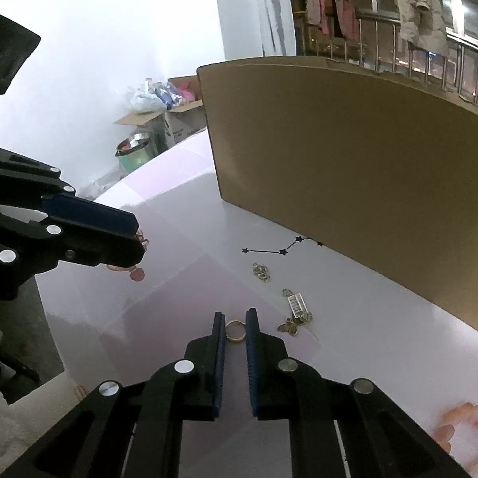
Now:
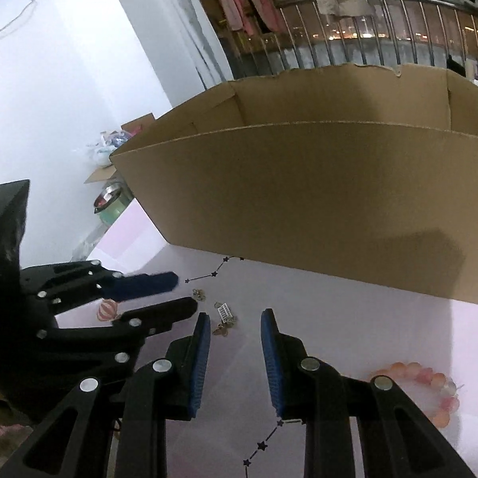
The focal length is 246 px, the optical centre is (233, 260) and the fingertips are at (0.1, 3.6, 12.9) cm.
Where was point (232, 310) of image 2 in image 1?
[306, 304]
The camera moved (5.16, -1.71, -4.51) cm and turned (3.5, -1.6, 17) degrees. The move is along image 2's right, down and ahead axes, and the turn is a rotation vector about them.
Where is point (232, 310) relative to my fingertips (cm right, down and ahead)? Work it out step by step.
Match in image 1: (306, 304)
Lens distortion: small
With the camera's turn undone = (306, 304) rotated by (-3.5, 1.6, -17) degrees = (326, 295)
Parallax in x = 326 − 232 = 94 px
Pixels from centre = 326 − 233 = 93 px
Depth = (focal length × move right − pixels from centre × move ahead) ÷ parallax = (246 × 5.16 − 93 × (-4.51)) ÷ 94 = (1269.36 − (-419.43)) ÷ 94 = 1688.79 ÷ 94 = 18.0 cm
Right of the camera = (x − centre x) × depth ÷ focal length = (232 − 233) × 18.0 ÷ 246 = -0.1 cm
Down from the camera = (y − centre y) × depth ÷ focal length = (310 − 260) × 18.0 ÷ 246 = 3.7 cm
From the fingertips = (right, down, depth) − fingertips = (-0.1, 3.7, 18.0) − (0.1, 3.6, 12.9) = (-0.2, 0.1, 5.1) cm
Between the fingers? no
